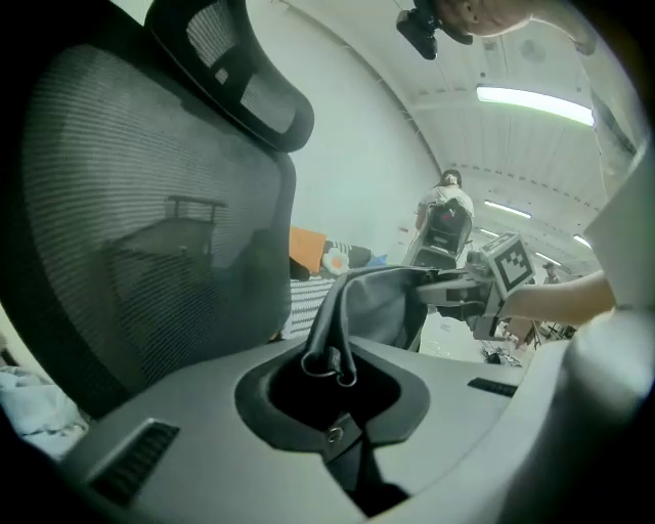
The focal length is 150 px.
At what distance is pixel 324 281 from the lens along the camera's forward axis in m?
1.240

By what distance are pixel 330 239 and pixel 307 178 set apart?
0.701 metres

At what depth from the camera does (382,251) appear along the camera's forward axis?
2446 mm

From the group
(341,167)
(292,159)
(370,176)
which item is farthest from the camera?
(370,176)

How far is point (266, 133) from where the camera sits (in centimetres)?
23.7

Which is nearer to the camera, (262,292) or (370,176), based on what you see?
(262,292)

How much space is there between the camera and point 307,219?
1467mm

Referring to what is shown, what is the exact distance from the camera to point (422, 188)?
2542mm

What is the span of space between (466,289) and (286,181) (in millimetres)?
428

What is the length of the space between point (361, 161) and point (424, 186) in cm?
182.8

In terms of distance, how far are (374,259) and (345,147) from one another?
4.734 feet

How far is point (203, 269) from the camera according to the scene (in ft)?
0.582

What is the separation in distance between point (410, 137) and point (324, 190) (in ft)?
6.108

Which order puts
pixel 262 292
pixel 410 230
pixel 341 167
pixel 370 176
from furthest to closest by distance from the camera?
pixel 410 230, pixel 370 176, pixel 341 167, pixel 262 292

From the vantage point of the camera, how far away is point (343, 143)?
4.418ft

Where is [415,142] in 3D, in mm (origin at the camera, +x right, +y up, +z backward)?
(1437, 1921, -1961)

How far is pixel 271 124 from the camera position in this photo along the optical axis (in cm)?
22.9

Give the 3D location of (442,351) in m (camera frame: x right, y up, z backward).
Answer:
(1.310, -1.040, -1.357)

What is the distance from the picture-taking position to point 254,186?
25.1 cm

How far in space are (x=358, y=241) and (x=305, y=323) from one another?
1442mm

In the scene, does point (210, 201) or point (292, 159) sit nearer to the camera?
point (210, 201)

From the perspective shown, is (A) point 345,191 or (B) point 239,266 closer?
(B) point 239,266

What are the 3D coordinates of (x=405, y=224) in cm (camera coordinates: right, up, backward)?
(143.0, 64.5, -259.4)
